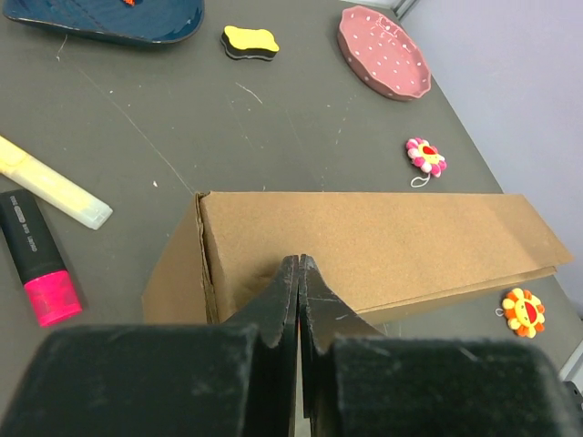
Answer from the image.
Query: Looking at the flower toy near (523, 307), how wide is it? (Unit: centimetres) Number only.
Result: 6.8
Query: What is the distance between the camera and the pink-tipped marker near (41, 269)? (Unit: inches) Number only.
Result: 9.8
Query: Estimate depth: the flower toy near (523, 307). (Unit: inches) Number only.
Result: 19.7
